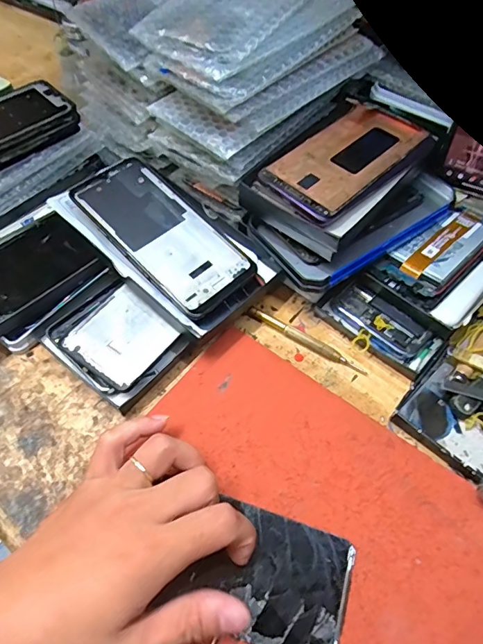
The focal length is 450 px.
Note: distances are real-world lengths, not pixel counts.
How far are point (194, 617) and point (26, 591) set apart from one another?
86 millimetres

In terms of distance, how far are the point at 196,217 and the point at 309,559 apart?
0.886ft

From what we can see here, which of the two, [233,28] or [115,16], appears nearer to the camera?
[233,28]

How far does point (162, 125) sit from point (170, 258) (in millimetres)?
117

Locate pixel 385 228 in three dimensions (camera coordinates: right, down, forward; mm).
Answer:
(124, -80, 383)

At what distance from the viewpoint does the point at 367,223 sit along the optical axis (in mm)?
375

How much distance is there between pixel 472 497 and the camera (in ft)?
0.96

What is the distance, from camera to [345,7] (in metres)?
0.36

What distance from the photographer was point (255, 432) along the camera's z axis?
319mm

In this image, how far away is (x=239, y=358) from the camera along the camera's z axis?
0.35 m

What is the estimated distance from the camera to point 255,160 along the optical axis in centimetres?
36.5

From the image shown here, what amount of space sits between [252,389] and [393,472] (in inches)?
4.48

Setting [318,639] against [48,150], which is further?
[48,150]

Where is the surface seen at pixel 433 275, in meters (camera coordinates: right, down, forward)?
(0.153, -0.037, 0.355)

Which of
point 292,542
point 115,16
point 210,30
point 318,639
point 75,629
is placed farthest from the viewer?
point 115,16

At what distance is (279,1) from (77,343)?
0.981 feet

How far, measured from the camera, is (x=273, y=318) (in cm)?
37.5

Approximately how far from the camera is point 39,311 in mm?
358

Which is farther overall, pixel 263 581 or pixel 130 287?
pixel 130 287

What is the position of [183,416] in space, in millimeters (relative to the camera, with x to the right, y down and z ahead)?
(-42, 69, 322)

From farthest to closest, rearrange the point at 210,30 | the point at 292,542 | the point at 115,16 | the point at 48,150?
the point at 48,150 → the point at 115,16 → the point at 210,30 → the point at 292,542

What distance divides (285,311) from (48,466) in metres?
0.22

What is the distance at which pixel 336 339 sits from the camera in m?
0.37
